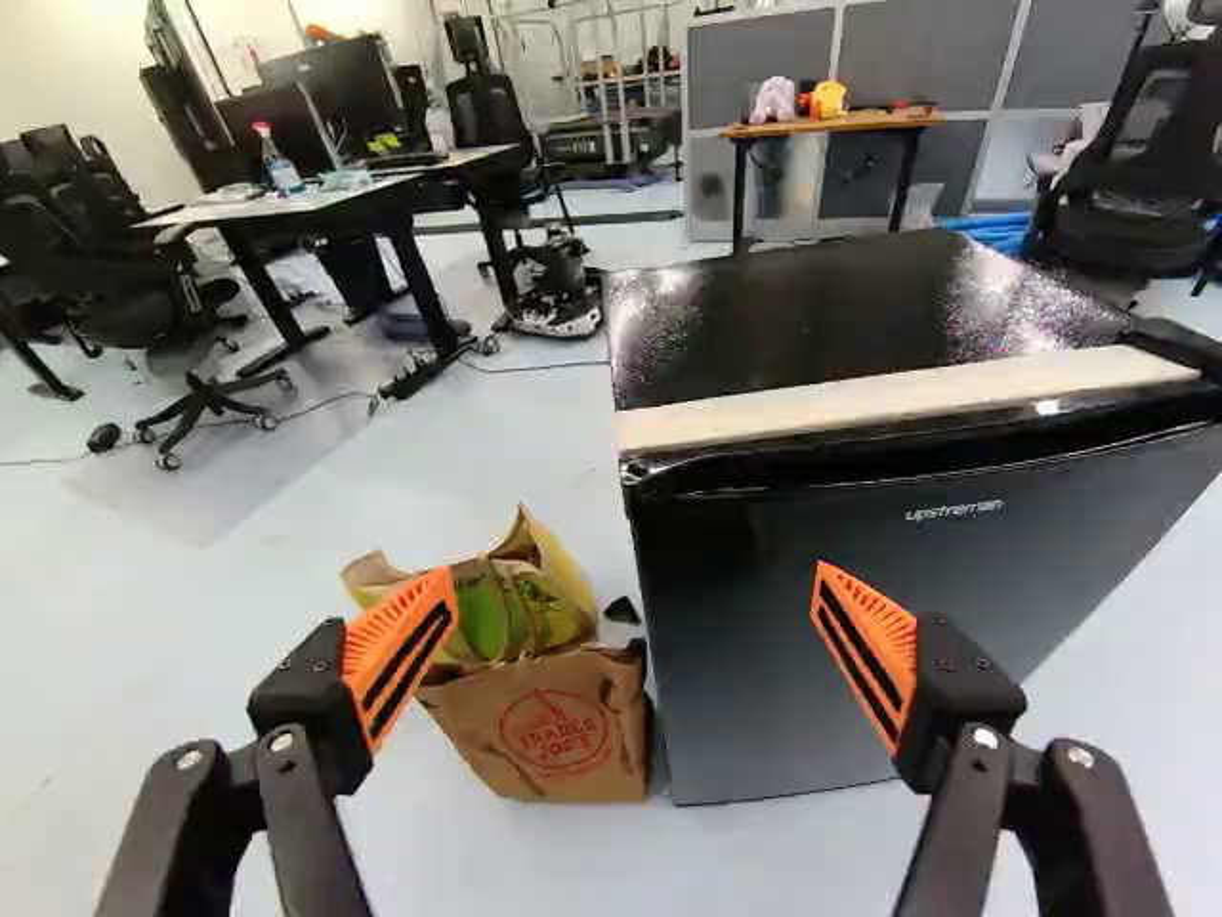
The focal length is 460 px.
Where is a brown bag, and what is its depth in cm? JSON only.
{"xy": [548, 726], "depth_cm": 74.0}
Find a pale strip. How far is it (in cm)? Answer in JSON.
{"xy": [1054, 373], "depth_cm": 32.7}
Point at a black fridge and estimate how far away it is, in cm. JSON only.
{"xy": [995, 511], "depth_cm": 33.2}
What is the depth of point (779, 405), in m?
0.33
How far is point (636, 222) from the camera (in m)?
4.02
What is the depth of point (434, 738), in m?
0.95
